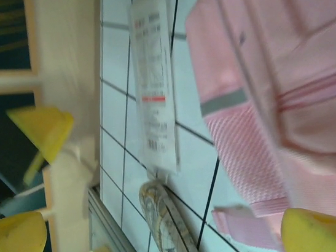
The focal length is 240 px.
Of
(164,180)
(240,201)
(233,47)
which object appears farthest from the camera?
(164,180)

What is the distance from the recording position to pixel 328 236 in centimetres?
6.9

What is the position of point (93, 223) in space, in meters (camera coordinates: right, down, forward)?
(-0.212, 0.278, 0.667)

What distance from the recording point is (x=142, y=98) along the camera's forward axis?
1.178 ft

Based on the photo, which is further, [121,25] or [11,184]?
[121,25]

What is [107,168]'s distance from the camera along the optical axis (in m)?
0.515

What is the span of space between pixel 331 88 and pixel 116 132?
14.91 inches

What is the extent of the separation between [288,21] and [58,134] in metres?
0.171

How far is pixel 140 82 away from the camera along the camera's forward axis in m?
0.356

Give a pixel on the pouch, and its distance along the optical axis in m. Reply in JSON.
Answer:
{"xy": [169, 229], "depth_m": 0.302}

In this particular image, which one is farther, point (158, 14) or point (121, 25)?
point (121, 25)

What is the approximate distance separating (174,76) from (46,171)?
0.430 m

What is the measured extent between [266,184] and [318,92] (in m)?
0.076

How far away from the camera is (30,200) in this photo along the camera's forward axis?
56.1 centimetres

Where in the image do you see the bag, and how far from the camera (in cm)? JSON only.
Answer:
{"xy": [279, 87], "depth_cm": 12.7}

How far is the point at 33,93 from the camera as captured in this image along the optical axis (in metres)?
0.474

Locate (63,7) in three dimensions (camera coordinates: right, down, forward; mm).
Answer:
(-195, -220, 445)

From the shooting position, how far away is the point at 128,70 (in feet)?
1.241

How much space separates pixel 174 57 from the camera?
0.289 m
